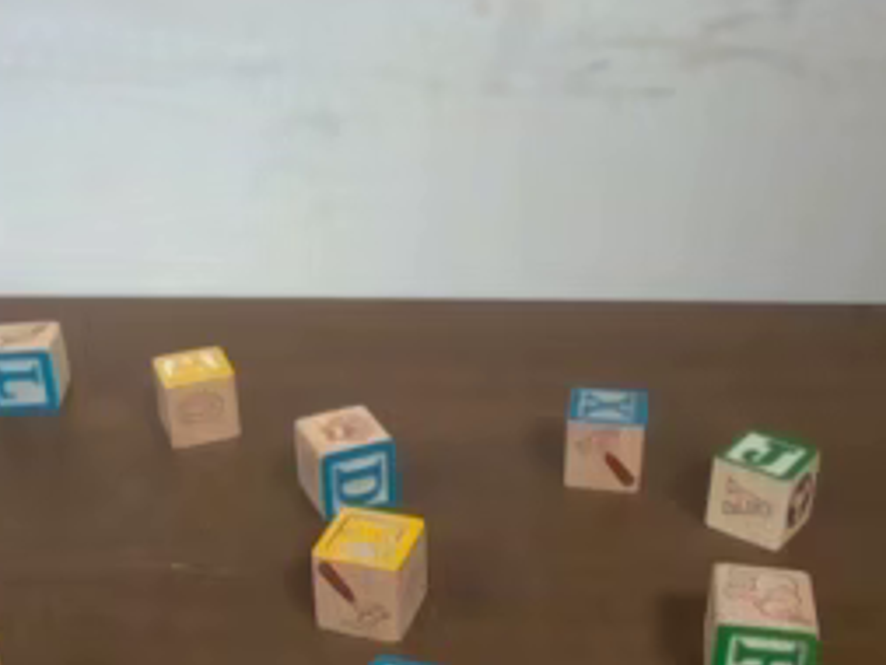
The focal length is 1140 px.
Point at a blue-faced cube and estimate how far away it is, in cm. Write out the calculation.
Location: (26, 358)
Opposite edges: (21, 322), (28, 409)
Size in pixels = √((28 - 21)² + (409 - 322)²) = 87 px
True size ≈ 4.1 cm
Depth = focal length × true size / size in pixels = 1140 × 4.1 / 87 = 53.7 cm
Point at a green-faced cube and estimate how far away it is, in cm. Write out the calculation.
Location: (768, 467)
Opposite edges: (749, 540), (775, 434)
Size in pixels = √((775 - 749)² + (540 - 434)²) = 109 px
True size ≈ 4.2 cm
Depth = focal length × true size / size in pixels = 1140 × 4.2 / 109 = 43.9 cm
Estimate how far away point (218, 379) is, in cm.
48.8
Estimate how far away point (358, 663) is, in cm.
37.2
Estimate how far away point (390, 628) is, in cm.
37.9
